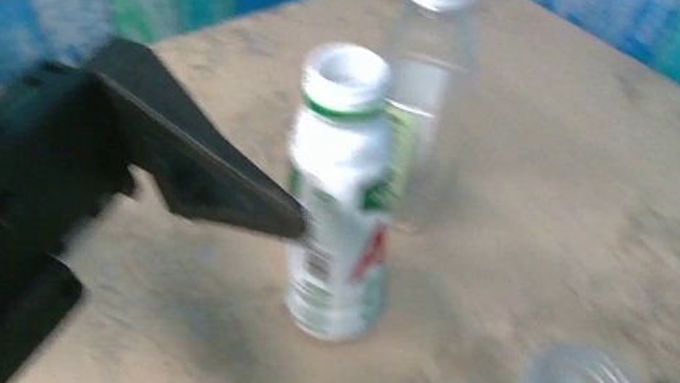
Q: Estimate the width of the white cap seen at (347, 77): is it below 16mm? Answer yes or no.
A: No
Q: Relative to where the white bottle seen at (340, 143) is in the frame, is the white cap seen at (347, 77) up or down?
A: up
